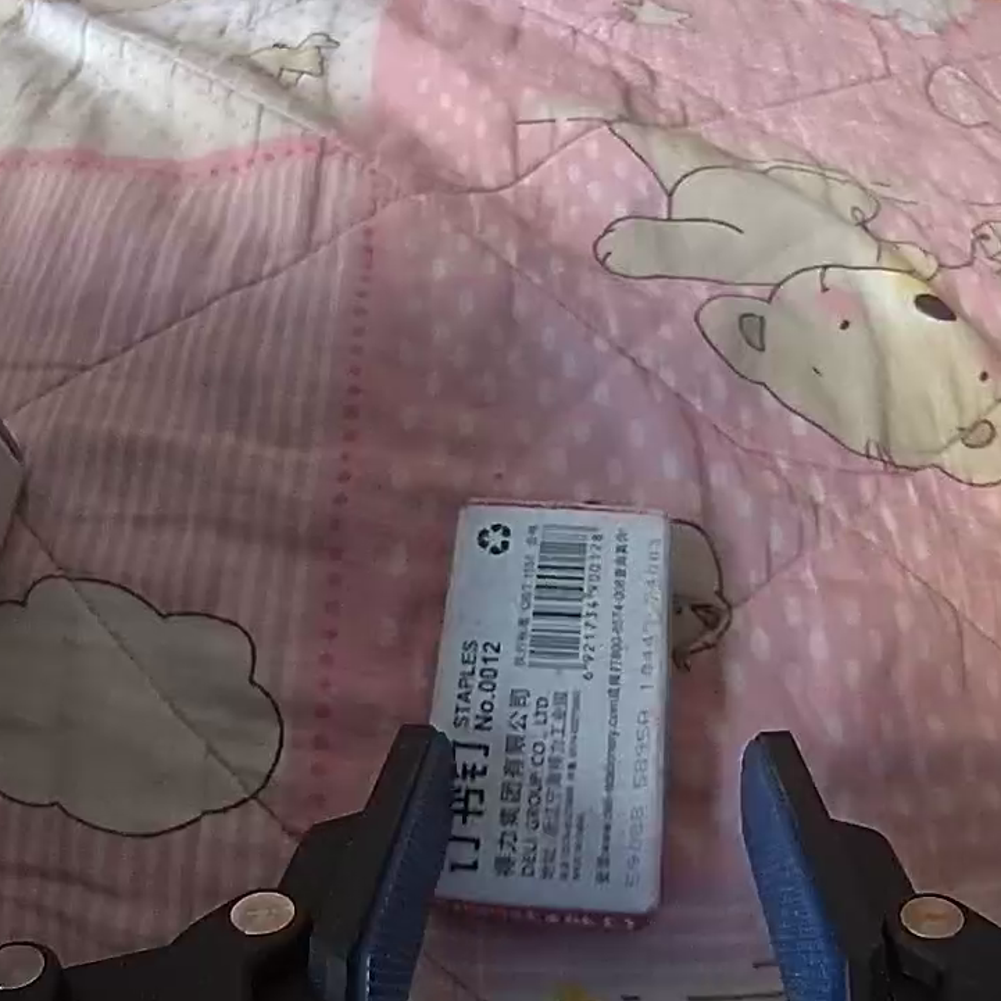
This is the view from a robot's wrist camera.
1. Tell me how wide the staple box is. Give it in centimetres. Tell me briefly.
Something like 4 centimetres.
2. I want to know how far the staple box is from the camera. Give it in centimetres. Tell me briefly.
13 centimetres from the camera.
